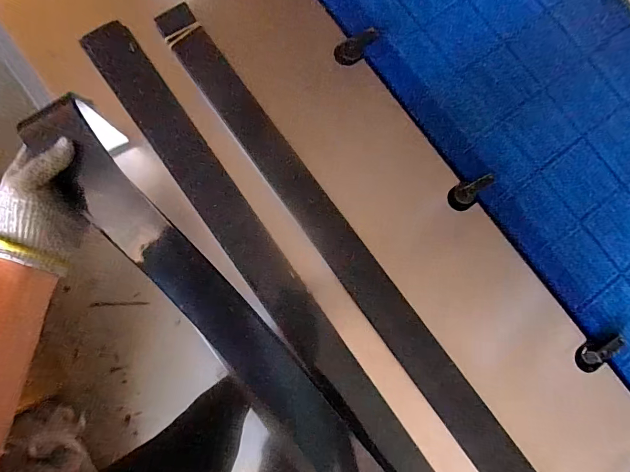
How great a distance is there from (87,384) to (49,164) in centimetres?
102.5

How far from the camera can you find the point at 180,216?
0.616 metres

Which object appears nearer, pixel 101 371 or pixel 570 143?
pixel 570 143

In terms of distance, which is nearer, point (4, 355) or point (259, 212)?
point (4, 355)

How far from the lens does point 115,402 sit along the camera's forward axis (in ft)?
3.689

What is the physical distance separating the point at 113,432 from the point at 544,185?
1289 mm

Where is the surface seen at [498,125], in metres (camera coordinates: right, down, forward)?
(0.290, -0.176, 0.587)

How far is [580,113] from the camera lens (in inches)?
23.48

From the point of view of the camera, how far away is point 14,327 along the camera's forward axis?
1.069ft

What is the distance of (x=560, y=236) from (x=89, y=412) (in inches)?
50.82

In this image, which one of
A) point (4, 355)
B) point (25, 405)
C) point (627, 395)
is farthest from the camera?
point (25, 405)

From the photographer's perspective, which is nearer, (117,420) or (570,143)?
(570,143)

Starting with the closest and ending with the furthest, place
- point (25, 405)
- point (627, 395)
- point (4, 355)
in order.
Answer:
1. point (4, 355)
2. point (627, 395)
3. point (25, 405)

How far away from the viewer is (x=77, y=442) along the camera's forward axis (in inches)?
40.29

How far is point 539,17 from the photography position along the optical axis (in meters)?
0.611

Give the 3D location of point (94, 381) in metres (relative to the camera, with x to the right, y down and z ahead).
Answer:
(-0.666, 0.439, 1.117)

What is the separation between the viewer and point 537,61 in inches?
23.94

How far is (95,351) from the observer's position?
1.122 m

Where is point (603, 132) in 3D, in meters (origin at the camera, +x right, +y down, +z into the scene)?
(0.458, -0.165, 0.587)

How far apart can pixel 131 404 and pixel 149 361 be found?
132 mm

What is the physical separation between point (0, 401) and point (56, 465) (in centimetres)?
91.5

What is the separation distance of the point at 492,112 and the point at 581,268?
0.908ft

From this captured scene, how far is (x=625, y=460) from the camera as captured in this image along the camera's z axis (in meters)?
0.535
